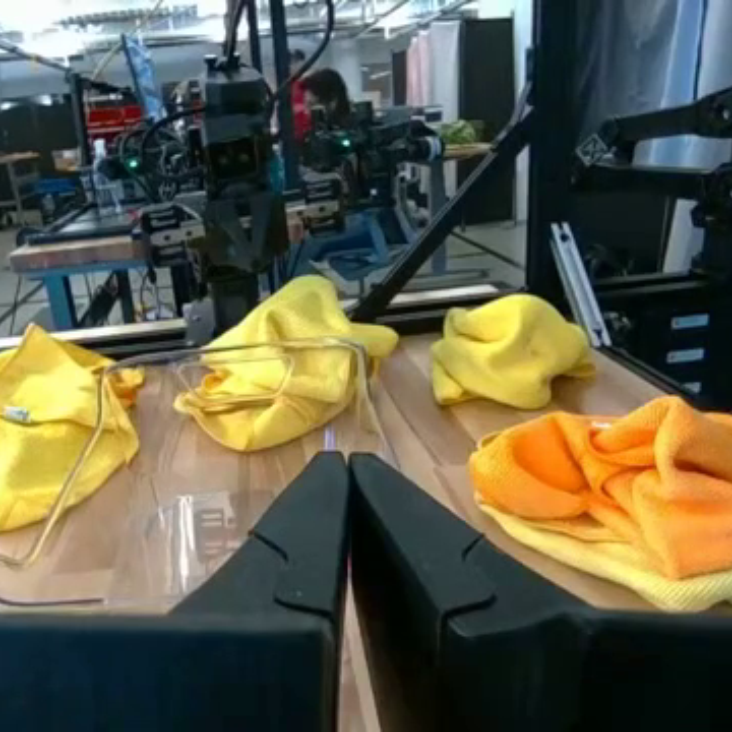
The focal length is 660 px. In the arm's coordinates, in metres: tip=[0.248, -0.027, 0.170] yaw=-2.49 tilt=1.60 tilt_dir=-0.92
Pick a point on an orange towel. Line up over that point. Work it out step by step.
Orange towel: pixel (667, 478)
Spot straight below the gripper: below the image
Gap right in the image ≈ 0.164 m
Gap up in the image ≈ 0.195 m
Image right, in the arm's axes = (cos(yaw), sin(yaw)) = (cos(-2.49), sin(-2.49)) = (-0.795, -0.606)
Image up, in the arm's axes = (-sin(yaw), cos(yaw)) = (0.606, -0.795)
Move = gap right × image right + gap up × image up = 0.164 × (-0.795, -0.606) + 0.195 × (0.606, -0.795) = (-0.012, -0.254) m
Target = tip + move = (0.248, -0.027) + (-0.012, -0.254) = (0.236, -0.281) m
Length of the move = √((-0.012)² + (-0.254)²) = 0.254 m
Lined up before the move (within 0.02 m)? 0.254 ≥ 0.02, so no
